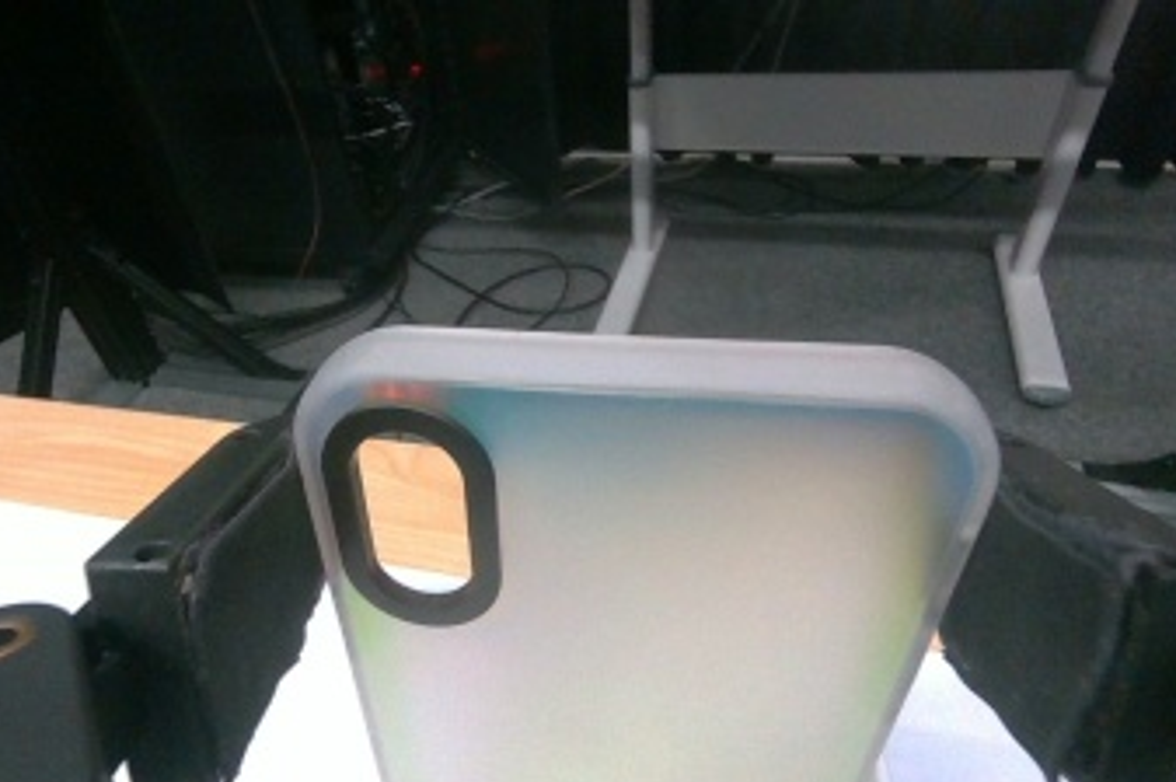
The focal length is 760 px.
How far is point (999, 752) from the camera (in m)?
0.26
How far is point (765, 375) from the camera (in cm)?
6.8
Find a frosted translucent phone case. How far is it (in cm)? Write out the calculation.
Position in the image: (654, 595)
Opposite edges: (329, 583), (954, 583)
Size in the image = 954 - 329 = 625 px
True size ≈ 6.5 cm
Distance = focal length × true size / size in the image = 760 × 6.5 / 625 = 7.9 cm
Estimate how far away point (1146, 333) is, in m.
1.37
